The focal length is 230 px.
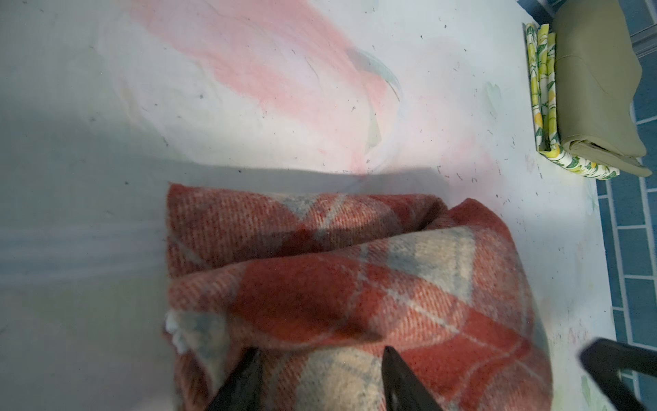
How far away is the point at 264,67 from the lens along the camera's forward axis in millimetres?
127

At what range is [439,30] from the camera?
8.54 inches

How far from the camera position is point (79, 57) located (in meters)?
0.090

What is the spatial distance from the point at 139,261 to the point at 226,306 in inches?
1.79

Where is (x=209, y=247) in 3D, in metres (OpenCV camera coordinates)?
(-0.045, 0.010, 0.093)

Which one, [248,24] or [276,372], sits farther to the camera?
[248,24]

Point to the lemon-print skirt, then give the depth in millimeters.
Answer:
(544, 89), 326 millimeters

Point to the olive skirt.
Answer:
(597, 89)

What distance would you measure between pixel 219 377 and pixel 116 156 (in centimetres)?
9.0

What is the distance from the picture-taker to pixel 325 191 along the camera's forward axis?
0.464 feet

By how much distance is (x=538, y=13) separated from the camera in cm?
35.6

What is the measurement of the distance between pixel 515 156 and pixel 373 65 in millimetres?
235

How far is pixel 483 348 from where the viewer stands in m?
0.128

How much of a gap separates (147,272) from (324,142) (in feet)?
0.360

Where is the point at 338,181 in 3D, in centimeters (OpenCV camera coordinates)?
(1.1, -2.4, 14.7)

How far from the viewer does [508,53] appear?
293 millimetres

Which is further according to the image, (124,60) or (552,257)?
(552,257)

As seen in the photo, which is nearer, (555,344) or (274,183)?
(274,183)

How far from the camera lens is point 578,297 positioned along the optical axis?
0.374m
